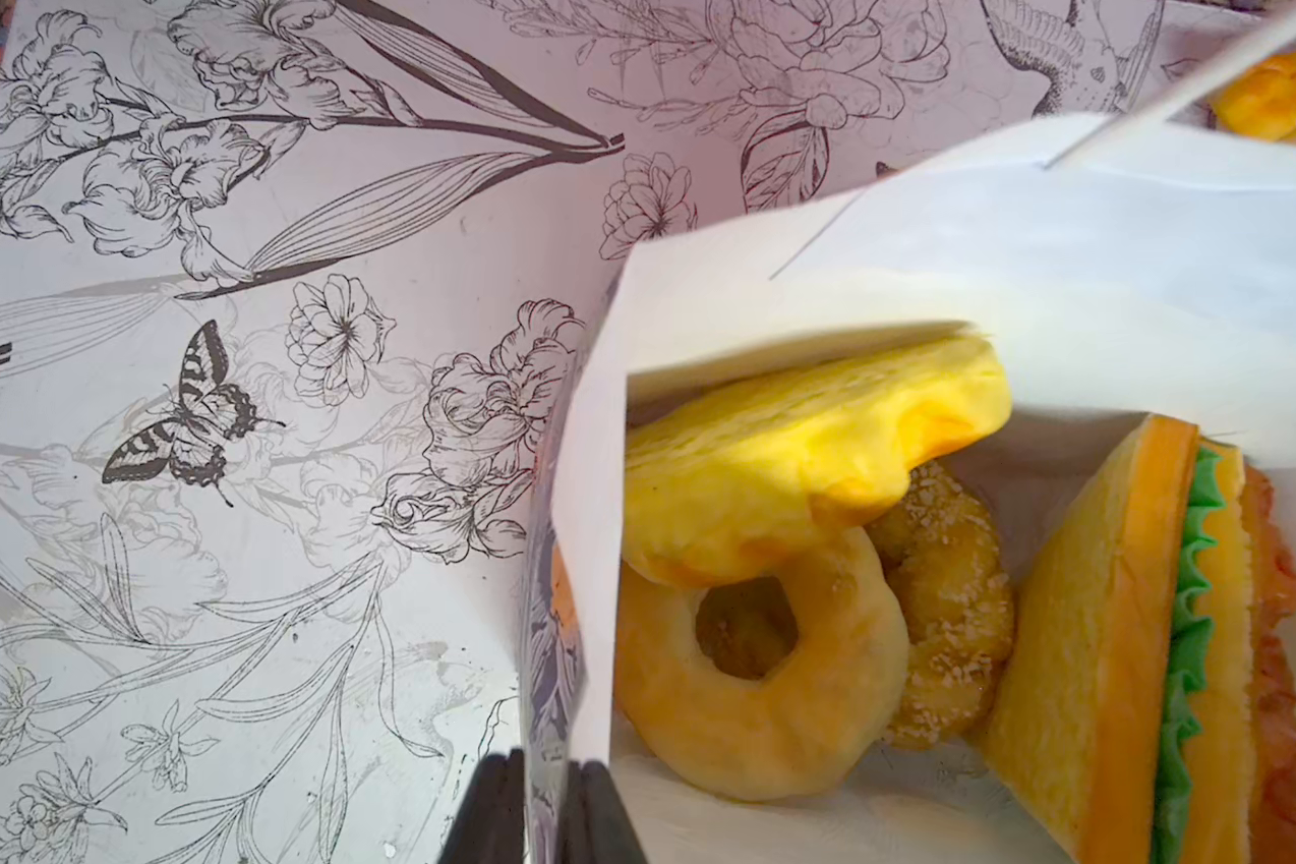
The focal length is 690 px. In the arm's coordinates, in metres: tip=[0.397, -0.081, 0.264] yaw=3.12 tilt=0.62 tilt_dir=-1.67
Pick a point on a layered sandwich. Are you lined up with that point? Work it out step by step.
Layered sandwich: at (1121, 652)
Spot straight below the gripper: (525, 596)
Error right in the picture ≈ 0.159 m
Error up in the picture ≈ 0.001 m
Picture right, in the arm's axes = (cos(yaw), sin(yaw)) = (cos(3.12), sin(3.12)) = (-1.000, 0.022)
Picture up, in the arm's axes = (-sin(yaw), cos(yaw)) = (-0.022, -1.000)
Move = error right · picture right + error up · picture up = 0.159 · (-1.000, 0.022) + 0.001 · (-0.022, -1.000) = (-0.159, 0.002) m
New position = tip + move = (0.397, -0.081) + (-0.159, 0.002) = (0.238, -0.079) m
Distance to move = √((-0.159)² + 0.002²) = 0.159 m
Lined up (within 0.02 m)? 0.159 ≥ 0.02, so no
